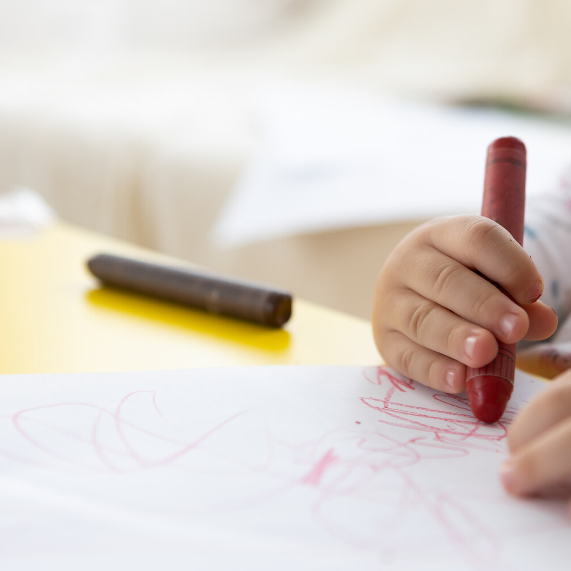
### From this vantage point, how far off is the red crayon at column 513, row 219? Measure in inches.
The red crayon at column 513, row 219 sits about 15.3 in away.

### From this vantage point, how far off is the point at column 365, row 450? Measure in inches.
The point at column 365, row 450 sits about 13.3 in away.

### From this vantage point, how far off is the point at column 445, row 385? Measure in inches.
The point at column 445, row 385 sits about 15.0 in away.

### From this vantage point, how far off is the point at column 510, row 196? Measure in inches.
The point at column 510, row 196 sits about 15.3 in away.

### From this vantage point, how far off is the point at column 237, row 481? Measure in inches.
The point at column 237, row 481 sits about 12.5 in away.

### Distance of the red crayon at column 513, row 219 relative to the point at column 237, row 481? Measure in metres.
approx 0.136 m

